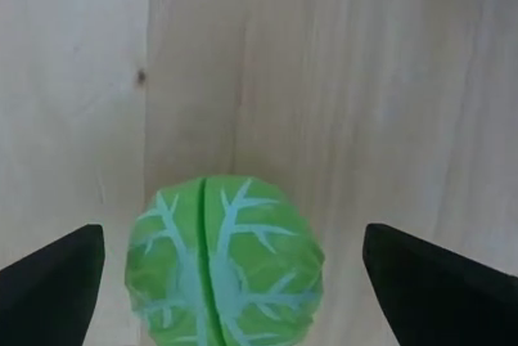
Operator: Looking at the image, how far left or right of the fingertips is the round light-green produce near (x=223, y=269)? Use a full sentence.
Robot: Laterally, the round light-green produce near (x=223, y=269) lies away from the gripper tips by 0.5 cm to the left.
